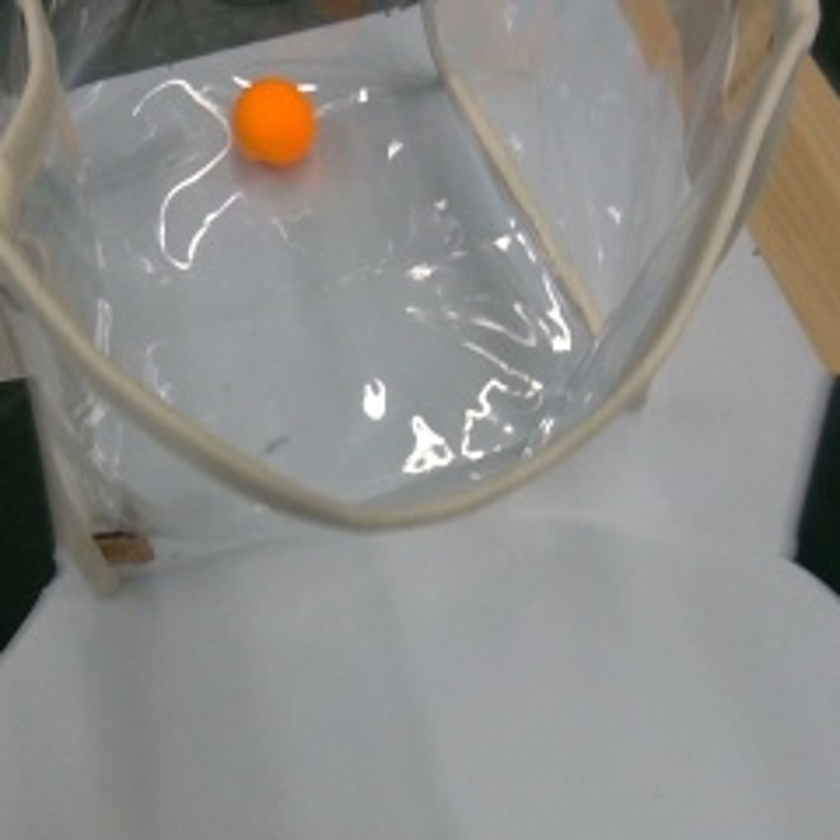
What depth does the camera see the ball at?
A) 361 mm
B) 166 mm
-> A
What's the minimum gripper opening that fits around the ball?
A) 42 mm
B) 23 mm
C) 78 mm
-> A
